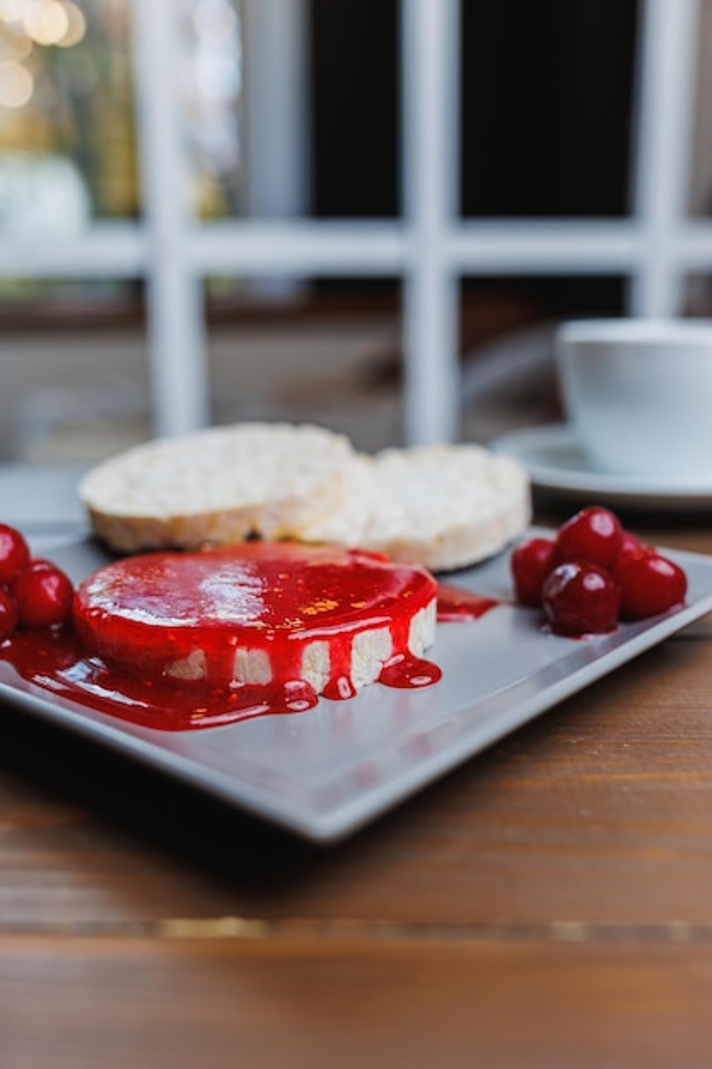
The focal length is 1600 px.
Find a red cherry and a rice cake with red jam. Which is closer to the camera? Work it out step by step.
Red cherry: at (581, 598), depth ≈ 40.7 cm
Rice cake with red jam: at (262, 620), depth ≈ 36.8 cm
Depths: 36.8 < 40.7
Closer: rice cake with red jam
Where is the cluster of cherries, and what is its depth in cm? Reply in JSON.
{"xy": [595, 576], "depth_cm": 41.1}
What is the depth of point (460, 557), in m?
0.486
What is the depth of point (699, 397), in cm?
58.2
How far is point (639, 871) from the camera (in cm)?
31.9
